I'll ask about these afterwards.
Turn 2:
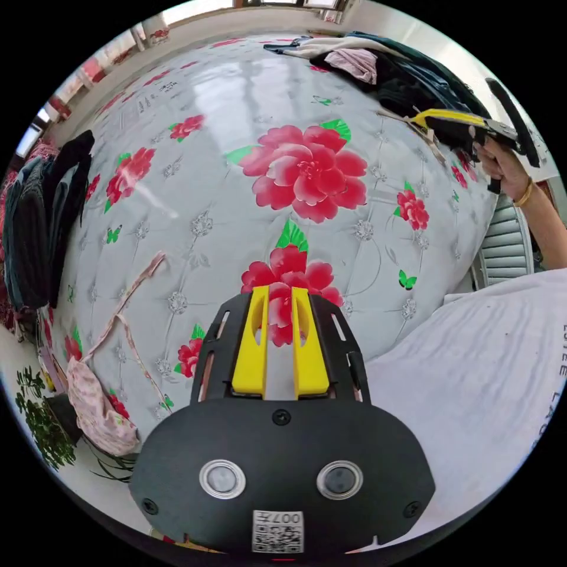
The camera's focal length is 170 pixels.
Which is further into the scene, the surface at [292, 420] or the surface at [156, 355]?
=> That would be the surface at [156, 355].
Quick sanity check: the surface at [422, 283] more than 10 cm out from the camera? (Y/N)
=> Y
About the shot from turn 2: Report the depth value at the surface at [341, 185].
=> That's 22.9 cm.
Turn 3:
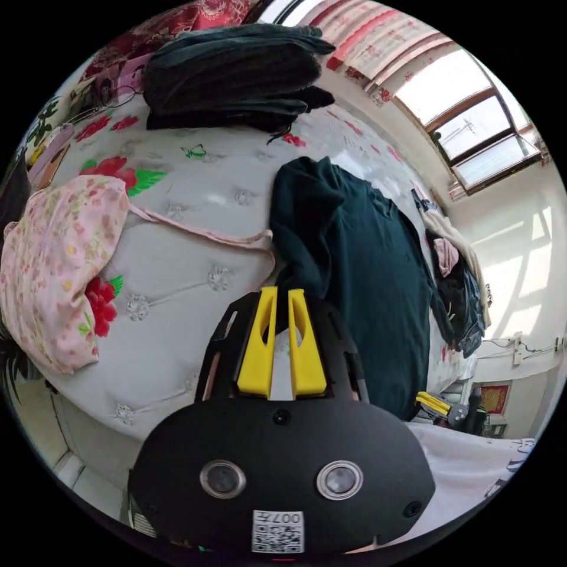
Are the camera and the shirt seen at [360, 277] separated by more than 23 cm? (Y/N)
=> Y
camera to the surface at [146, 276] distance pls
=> The surface at [146, 276] sits about 17.6 cm away.
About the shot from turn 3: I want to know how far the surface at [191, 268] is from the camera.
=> Somewhere near 20.6 cm.
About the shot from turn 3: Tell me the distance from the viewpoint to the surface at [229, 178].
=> About 25.7 cm.
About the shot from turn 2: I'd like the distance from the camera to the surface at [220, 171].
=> That's 22.0 cm.
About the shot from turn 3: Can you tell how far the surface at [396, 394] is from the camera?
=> Roughly 31.0 cm from the viewpoint.
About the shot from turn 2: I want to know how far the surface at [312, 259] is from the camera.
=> 22.7 cm, roughly.
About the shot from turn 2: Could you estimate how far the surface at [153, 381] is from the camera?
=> Maybe 21.9 cm.
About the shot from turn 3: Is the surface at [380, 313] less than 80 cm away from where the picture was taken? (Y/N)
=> Y
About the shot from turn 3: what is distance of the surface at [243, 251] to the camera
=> 24.2 cm.
